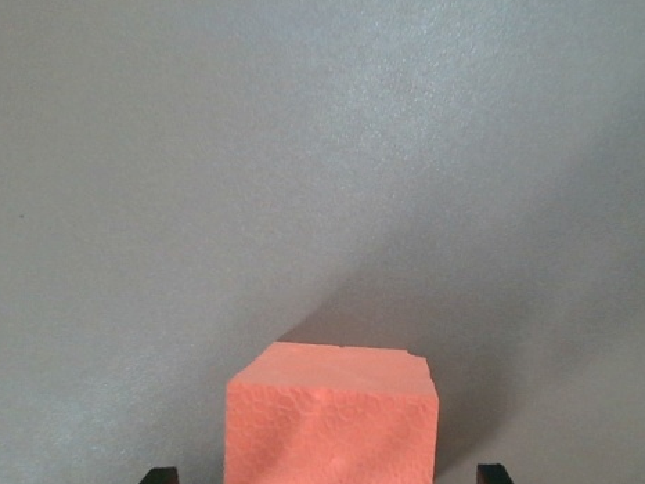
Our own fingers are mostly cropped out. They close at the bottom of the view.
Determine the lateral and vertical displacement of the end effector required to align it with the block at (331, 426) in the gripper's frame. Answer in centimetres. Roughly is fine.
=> right: 0 cm; up: 2 cm
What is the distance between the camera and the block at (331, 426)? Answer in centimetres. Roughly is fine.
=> 15 cm
